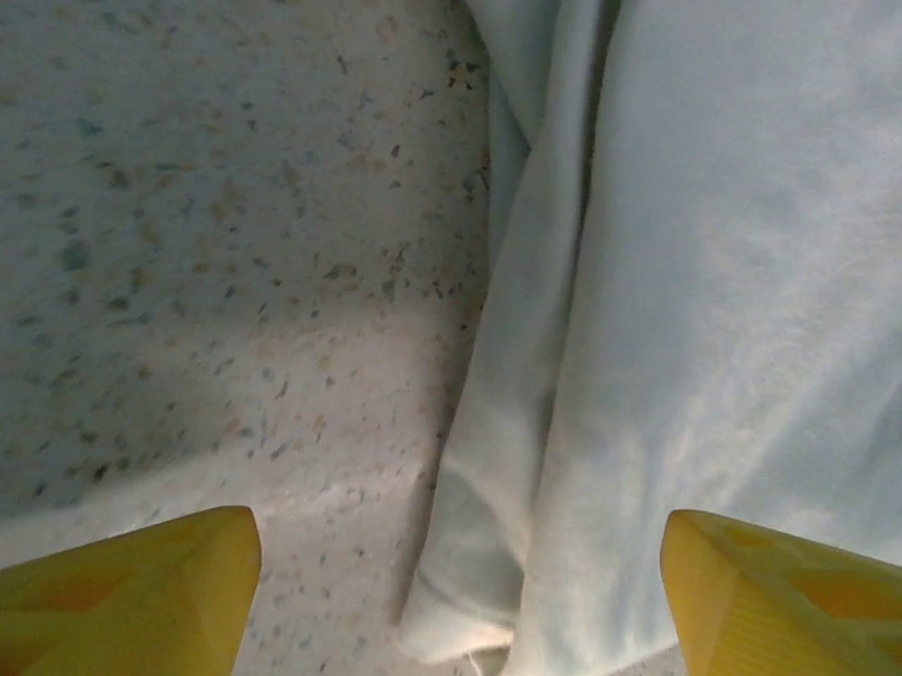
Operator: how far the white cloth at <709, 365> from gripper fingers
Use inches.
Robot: 2.7 inches.
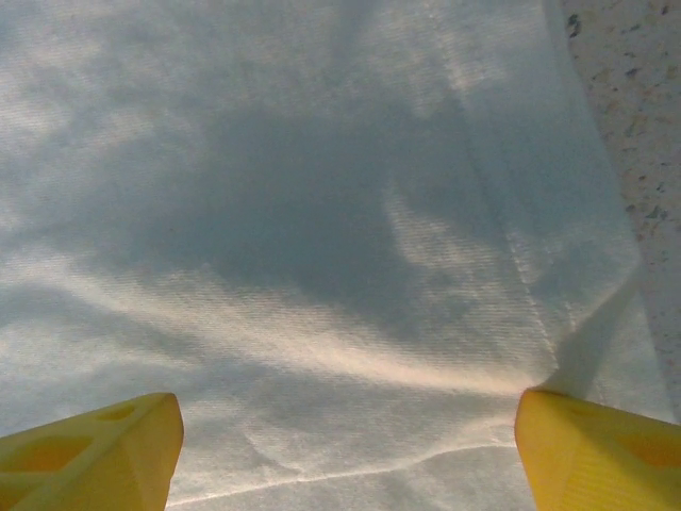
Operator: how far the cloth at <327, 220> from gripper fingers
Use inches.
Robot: 1.7 inches.
